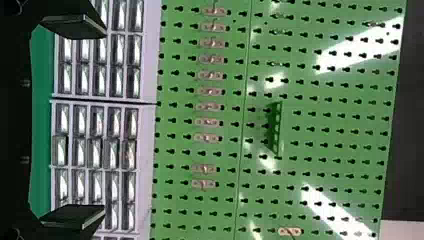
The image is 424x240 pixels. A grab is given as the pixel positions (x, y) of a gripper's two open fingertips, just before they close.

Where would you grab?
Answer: [[267, 125], [289, 126]]

